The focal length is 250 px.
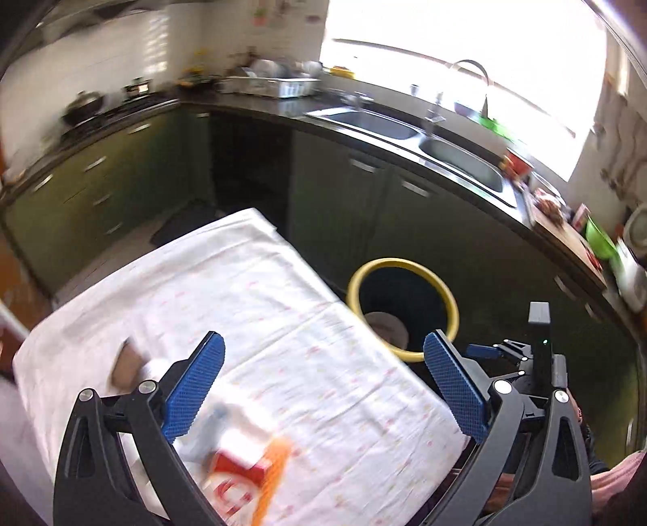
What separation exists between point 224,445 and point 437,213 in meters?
0.769

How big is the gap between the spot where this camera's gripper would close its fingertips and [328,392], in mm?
212

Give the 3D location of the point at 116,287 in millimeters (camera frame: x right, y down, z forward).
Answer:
(-347, 35, 315)

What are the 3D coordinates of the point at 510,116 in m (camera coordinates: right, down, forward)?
(0.889, -0.708, 0.752)

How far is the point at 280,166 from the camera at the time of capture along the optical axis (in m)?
0.976

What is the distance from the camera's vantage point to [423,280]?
0.537m

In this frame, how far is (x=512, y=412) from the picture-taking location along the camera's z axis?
49 mm

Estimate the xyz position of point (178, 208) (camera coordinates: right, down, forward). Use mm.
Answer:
(-999, -406, 1506)

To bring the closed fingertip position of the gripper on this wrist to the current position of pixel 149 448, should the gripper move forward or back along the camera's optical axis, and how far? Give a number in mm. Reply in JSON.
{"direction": "back", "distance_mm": 91}

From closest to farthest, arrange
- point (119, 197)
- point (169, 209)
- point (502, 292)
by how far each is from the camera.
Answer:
point (502, 292), point (119, 197), point (169, 209)

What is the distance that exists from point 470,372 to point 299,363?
277 mm

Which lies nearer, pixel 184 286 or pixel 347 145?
pixel 184 286

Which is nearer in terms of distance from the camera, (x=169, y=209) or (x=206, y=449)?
(x=206, y=449)

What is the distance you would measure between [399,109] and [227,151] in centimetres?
90.1

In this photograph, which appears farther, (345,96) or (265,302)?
(345,96)

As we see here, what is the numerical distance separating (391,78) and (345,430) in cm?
143.8

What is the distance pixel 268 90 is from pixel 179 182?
83.9 centimetres

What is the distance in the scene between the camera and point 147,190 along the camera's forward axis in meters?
1.211

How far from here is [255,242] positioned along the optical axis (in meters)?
0.451

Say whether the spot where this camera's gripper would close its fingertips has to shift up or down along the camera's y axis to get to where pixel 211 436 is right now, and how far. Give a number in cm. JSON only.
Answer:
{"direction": "down", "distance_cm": 15.5}

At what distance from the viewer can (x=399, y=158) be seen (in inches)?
26.49

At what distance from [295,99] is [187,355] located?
126.5 cm

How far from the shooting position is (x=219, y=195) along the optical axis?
140.3 centimetres

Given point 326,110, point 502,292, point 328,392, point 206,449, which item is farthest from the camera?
point 326,110

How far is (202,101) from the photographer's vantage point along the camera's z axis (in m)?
1.029

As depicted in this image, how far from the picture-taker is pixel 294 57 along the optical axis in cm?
108.8

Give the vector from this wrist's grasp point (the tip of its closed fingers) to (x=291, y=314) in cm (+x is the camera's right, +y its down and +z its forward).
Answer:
(-4.4, 3.7, 23.9)
